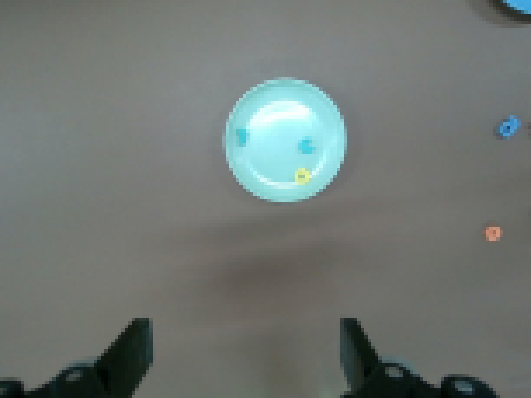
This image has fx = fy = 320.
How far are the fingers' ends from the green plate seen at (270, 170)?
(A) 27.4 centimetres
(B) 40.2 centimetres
(B)

